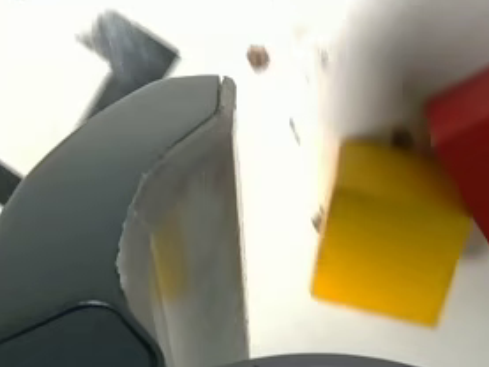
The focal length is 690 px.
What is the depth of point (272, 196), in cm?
24.9
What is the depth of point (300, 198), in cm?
24.7
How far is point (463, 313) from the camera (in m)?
0.251
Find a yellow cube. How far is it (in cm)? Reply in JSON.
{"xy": [396, 226], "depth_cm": 20.4}
